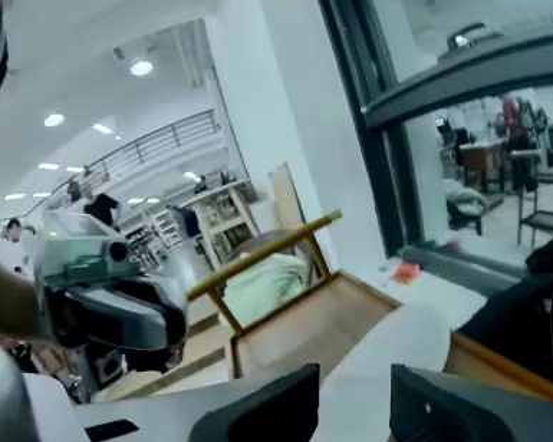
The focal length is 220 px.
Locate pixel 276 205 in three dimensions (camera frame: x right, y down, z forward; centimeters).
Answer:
(-0.3, -12.2, 181.4)

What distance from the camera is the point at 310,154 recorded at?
80.8cm

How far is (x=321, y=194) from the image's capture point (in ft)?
2.727

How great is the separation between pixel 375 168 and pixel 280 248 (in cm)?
62.6

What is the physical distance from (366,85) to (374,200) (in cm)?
46.8

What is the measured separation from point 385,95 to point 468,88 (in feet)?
0.998

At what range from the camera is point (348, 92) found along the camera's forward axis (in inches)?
30.82

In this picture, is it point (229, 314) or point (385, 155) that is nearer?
point (229, 314)

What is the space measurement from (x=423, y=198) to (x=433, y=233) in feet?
0.694

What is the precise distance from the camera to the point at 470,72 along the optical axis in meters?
0.335

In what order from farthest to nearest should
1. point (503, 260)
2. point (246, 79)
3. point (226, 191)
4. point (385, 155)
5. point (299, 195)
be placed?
point (226, 191) → point (246, 79) → point (299, 195) → point (385, 155) → point (503, 260)

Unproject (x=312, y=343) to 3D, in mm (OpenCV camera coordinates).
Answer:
(47, 193, 309)

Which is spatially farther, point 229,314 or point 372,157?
point 372,157

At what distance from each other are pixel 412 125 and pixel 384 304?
0.912 m

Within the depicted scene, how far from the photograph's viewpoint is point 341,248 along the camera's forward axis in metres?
0.874

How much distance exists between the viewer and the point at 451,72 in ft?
1.253

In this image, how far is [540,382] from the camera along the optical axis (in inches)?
2.32

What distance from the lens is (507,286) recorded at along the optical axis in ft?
1.298

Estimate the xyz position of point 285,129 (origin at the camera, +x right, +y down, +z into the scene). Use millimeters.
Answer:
(22, -383, 925)

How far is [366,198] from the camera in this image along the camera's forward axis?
0.862m

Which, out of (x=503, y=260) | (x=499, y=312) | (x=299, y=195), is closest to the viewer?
(x=499, y=312)

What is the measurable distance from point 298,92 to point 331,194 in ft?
1.310
